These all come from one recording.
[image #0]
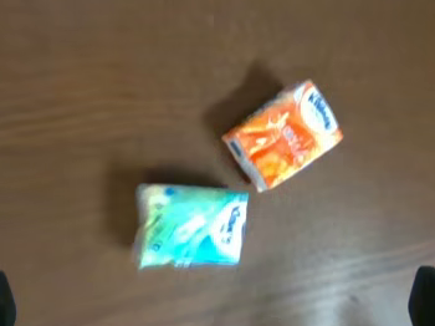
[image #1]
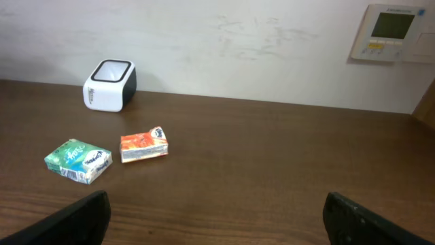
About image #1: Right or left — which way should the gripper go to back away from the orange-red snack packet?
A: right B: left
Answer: A
